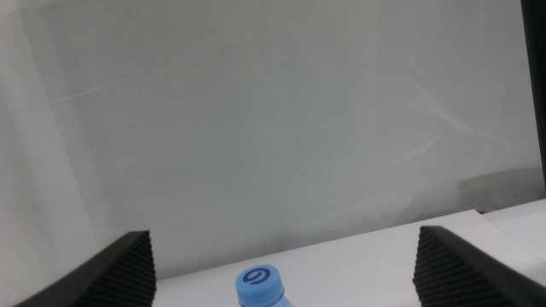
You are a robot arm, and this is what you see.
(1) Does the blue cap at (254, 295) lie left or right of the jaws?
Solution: Left.
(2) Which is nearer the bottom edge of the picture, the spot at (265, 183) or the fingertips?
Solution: The fingertips.
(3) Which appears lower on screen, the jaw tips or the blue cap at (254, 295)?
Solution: The blue cap at (254, 295).
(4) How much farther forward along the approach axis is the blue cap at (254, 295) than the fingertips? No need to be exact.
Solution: 11 centimetres.
